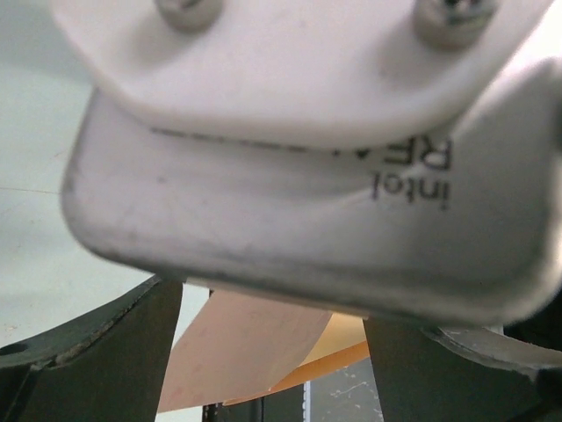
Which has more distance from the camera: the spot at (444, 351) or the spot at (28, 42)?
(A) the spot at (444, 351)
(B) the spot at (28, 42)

B

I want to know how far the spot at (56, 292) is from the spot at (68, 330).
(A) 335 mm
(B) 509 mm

A

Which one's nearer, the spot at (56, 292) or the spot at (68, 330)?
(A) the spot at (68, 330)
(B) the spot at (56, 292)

A

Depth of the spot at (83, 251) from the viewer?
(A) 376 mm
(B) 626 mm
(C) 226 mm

A

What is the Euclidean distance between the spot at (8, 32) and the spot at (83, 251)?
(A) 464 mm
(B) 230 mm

B

